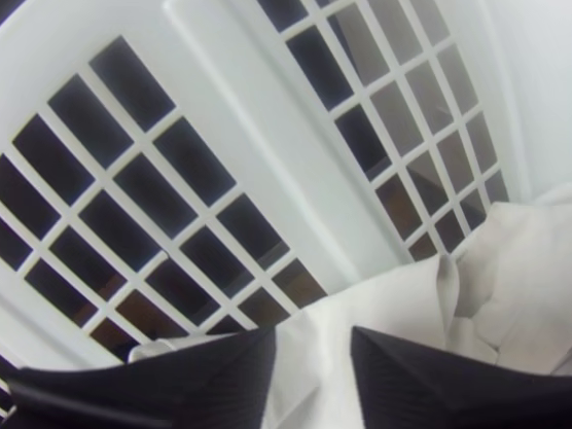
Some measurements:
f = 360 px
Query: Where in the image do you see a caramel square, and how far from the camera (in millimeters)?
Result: I don't see any caramel square in this image.
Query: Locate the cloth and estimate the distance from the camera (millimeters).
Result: (552,283), 132 mm
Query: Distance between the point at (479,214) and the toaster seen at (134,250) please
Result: I can't answer that: there isn't a toaster in the photo.
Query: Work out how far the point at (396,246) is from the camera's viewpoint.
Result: 176 mm.
